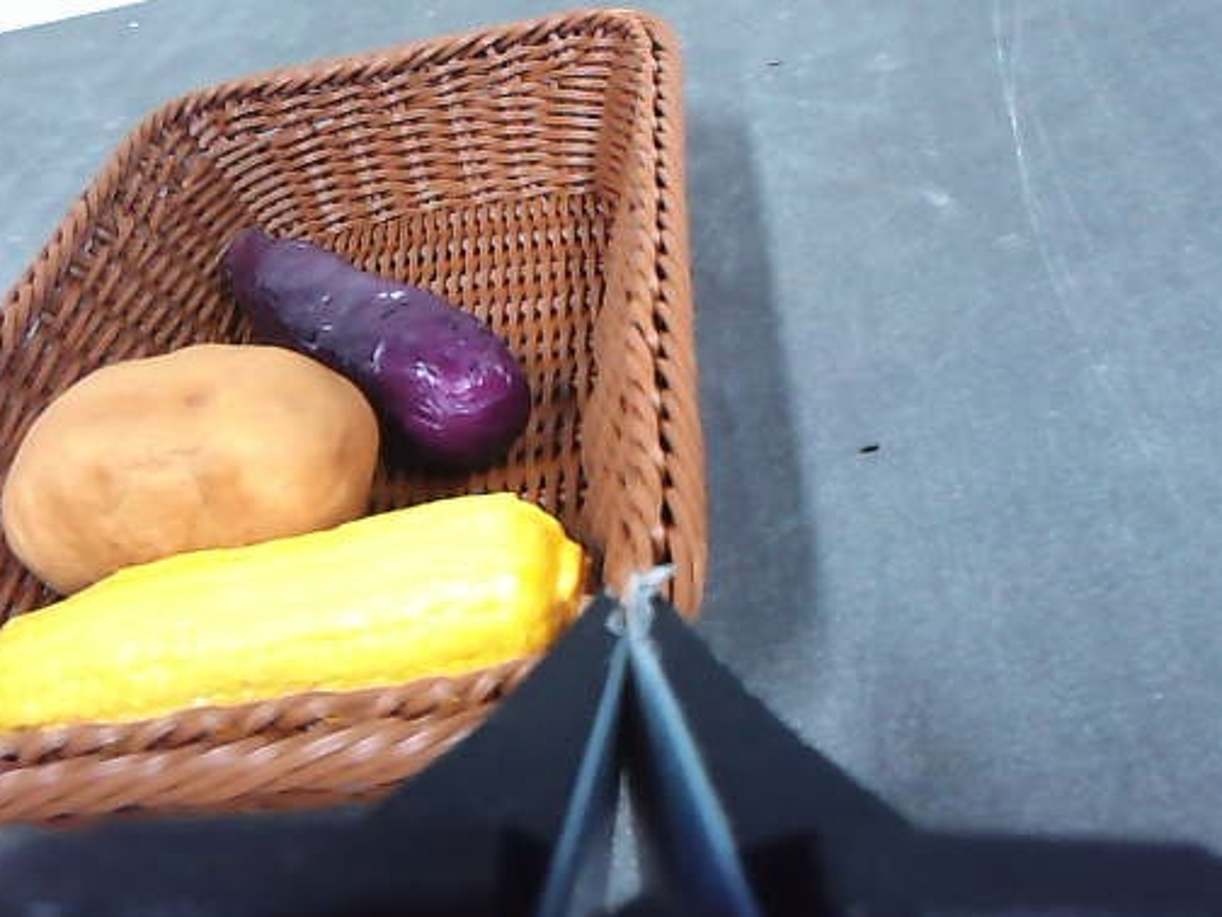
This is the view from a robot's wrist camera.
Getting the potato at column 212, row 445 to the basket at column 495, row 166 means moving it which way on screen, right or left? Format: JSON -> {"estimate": "right"}
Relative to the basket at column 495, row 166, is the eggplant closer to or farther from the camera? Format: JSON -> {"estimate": "closer"}
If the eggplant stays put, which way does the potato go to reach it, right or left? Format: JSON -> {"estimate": "right"}
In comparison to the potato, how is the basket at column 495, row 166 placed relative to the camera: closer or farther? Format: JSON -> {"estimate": "farther"}
